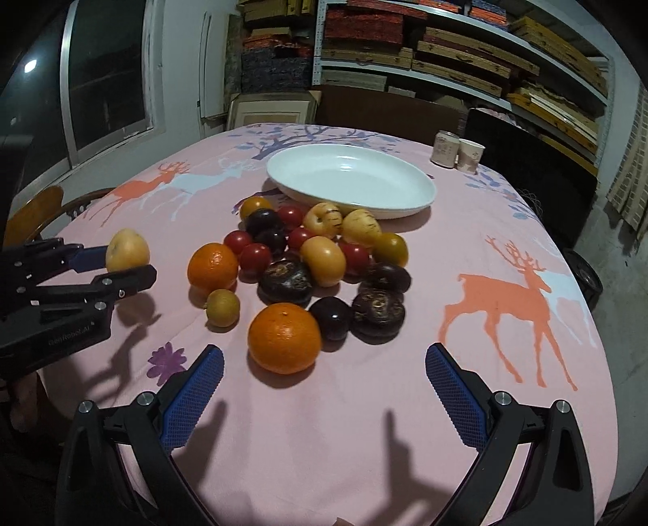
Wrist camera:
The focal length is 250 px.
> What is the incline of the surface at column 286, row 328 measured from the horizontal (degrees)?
10
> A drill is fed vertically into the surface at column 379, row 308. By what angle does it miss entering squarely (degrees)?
10
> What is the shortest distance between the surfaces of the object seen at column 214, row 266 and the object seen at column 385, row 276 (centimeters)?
10
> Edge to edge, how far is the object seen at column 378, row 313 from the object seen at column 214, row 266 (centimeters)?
9
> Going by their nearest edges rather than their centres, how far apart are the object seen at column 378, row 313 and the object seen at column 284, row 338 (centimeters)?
3
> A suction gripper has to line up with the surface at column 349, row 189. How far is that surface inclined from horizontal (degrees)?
1
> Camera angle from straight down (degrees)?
48
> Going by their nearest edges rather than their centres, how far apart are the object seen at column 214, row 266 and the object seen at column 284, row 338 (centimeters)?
5
